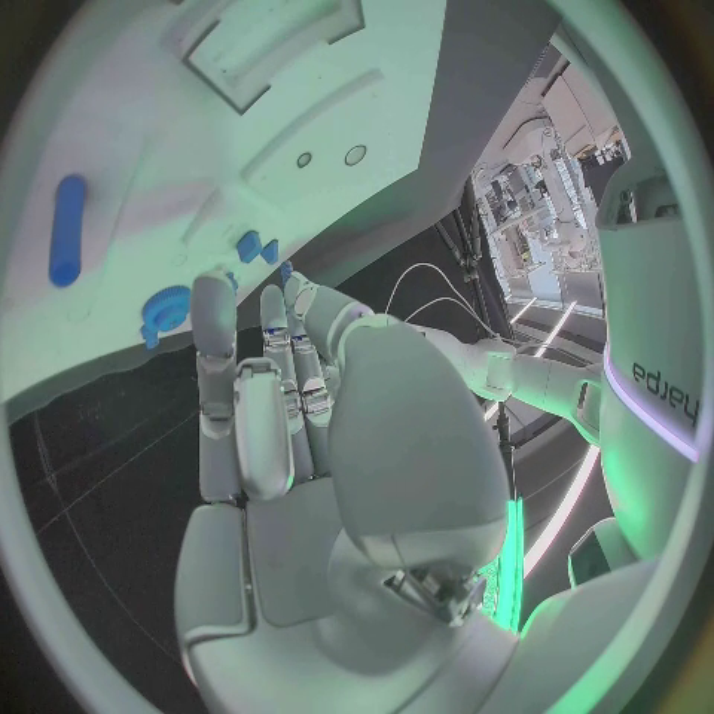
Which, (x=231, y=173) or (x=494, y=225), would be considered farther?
(x=494, y=225)

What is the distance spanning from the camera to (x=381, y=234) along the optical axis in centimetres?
42.6

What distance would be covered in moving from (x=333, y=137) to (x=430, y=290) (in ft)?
2.153

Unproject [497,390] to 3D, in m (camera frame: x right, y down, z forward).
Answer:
(0.334, 0.062, 0.379)

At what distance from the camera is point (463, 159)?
23.5 centimetres

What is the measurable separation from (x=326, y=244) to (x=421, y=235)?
46.2 cm

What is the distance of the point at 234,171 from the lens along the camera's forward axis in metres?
0.100

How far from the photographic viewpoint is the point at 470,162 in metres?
0.252

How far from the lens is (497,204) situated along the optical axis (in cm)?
234.9

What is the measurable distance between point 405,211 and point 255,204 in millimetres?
322

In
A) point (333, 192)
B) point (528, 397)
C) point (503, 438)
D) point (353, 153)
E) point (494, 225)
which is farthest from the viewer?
point (494, 225)

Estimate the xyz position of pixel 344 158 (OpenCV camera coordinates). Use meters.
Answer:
(-0.005, -0.141, 0.144)

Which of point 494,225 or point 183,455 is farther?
point 494,225

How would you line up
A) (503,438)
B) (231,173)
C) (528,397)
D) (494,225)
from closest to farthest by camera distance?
(231,173) → (528,397) → (503,438) → (494,225)

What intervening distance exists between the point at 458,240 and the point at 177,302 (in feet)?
2.598

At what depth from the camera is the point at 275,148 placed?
10.2 cm

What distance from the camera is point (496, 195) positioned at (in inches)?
90.41

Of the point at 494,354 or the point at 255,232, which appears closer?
the point at 255,232

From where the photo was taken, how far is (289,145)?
0.343ft

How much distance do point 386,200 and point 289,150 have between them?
0.207 meters

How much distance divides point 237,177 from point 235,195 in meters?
0.016

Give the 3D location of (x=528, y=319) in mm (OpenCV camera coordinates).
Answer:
(4022, -672, 3412)

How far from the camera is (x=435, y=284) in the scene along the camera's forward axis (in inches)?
26.95
